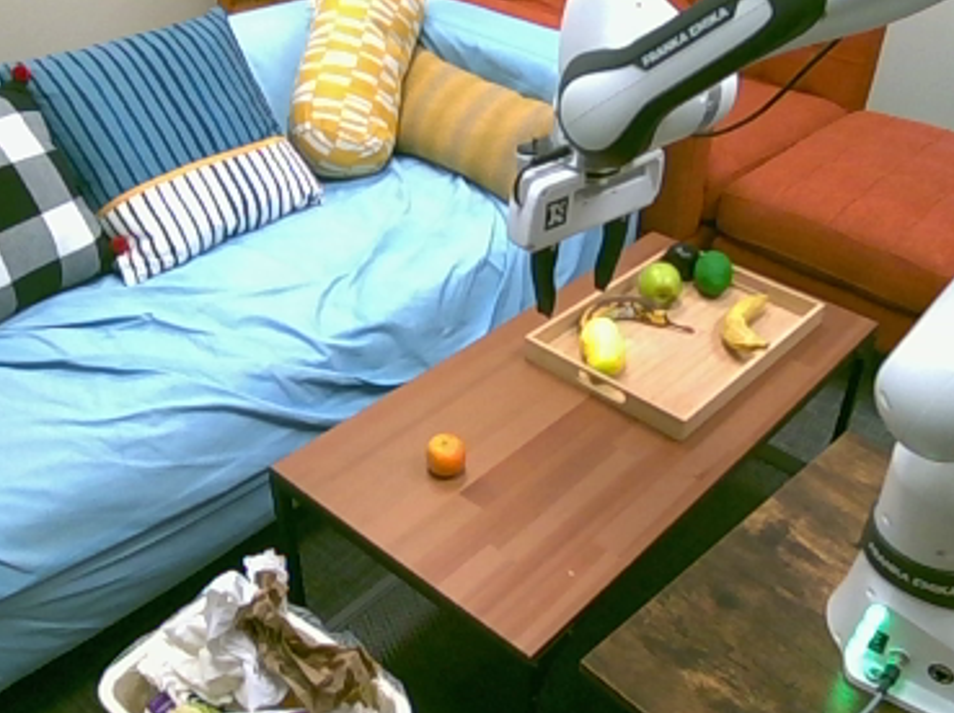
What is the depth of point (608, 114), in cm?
85.1
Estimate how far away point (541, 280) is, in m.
1.093
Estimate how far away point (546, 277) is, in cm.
108.3
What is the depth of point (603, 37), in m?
0.940
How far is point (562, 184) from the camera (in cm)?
101.3
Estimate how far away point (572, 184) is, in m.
1.025
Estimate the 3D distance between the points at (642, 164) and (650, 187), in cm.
3.4
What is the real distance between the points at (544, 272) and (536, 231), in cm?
7.3
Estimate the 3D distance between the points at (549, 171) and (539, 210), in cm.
3.9
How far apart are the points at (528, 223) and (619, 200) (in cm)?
13.2
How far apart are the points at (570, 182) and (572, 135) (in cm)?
13.7
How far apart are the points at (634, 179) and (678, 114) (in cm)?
20.9
